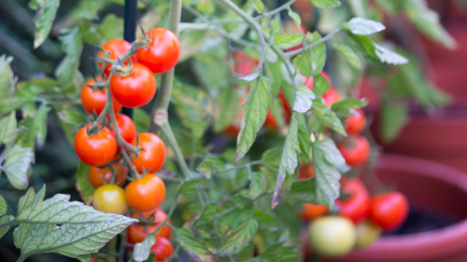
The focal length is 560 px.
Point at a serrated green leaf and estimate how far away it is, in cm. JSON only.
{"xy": [286, 163], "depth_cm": 36.1}
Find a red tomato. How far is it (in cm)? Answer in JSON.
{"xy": [134, 87], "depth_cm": 35.5}
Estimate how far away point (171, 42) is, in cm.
36.3
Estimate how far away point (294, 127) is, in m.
0.37
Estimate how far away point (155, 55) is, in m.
0.36
